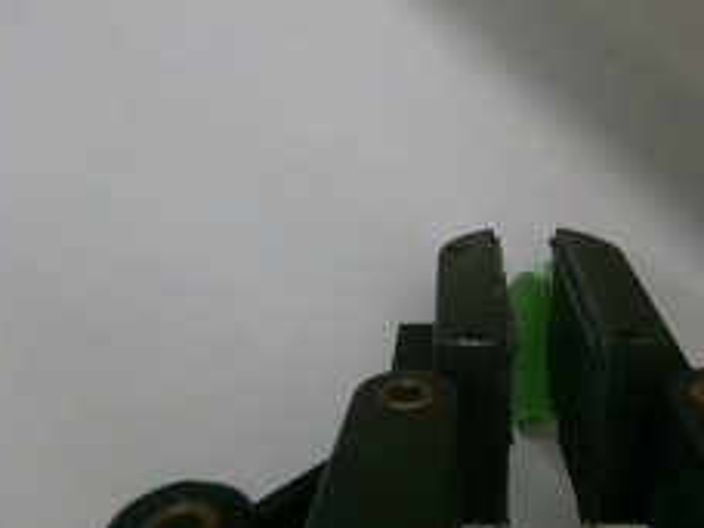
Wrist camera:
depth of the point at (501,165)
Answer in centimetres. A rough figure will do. 12 centimetres
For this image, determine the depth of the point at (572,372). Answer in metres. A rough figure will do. 0.08 metres
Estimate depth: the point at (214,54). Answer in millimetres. 143 millimetres
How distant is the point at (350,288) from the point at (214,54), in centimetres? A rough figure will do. 6 centimetres
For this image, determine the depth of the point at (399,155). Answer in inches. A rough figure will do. 5 inches
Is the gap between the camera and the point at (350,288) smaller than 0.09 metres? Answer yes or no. no
